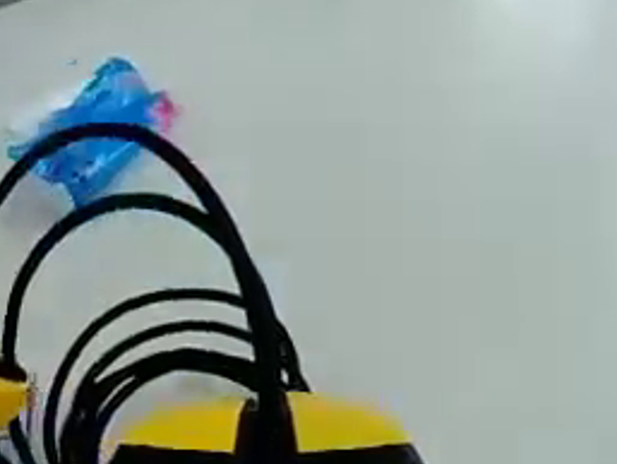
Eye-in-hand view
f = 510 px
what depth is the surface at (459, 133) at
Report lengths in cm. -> ~34.6 cm
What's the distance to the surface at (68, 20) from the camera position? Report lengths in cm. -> ~70.5 cm
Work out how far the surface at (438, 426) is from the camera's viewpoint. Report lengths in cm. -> ~20.3 cm
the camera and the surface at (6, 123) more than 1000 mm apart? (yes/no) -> no
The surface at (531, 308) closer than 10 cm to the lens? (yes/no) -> no
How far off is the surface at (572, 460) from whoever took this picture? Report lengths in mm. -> ~179 mm
